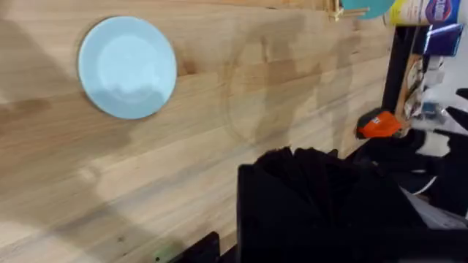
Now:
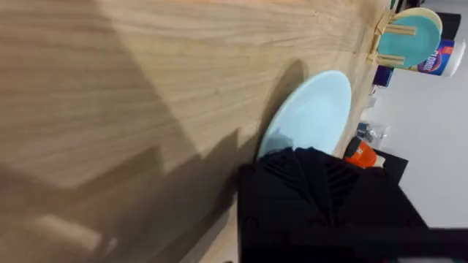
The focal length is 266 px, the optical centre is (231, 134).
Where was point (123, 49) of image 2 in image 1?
out of view
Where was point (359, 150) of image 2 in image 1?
[375, 120]
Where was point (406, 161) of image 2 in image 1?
out of view
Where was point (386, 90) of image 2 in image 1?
[457, 61]
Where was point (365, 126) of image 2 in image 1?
[434, 105]
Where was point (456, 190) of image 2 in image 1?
out of view
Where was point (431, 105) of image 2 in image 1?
out of view
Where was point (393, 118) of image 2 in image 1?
out of view
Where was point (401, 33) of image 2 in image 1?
out of view
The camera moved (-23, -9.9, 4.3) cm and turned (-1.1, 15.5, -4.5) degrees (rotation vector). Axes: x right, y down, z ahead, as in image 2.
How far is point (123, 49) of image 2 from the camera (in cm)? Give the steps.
Same point in image 1: out of view, so can't triangulate
Depth by eye ≈ 7.1 cm
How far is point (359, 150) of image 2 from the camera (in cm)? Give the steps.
Same point in image 1: (375, 120)
Lens distortion: small
With the camera's turn undone = (375, 120) rotated by (1.1, -15.5, 4.5) degrees = (293, 124)
Shift in x = 293 − 359 = -66 px
Pixels from centre = 293 − 231 = 62 px
Depth = (focal length × move right − pixels from centre × move ahead) ÷ shift = (266 × (-23) − 62 × 4.3) ÷ (-66) = (-6118 − 266.6) ÷ (-66) = -6384.6 ÷ (-66) = 96.7 cm
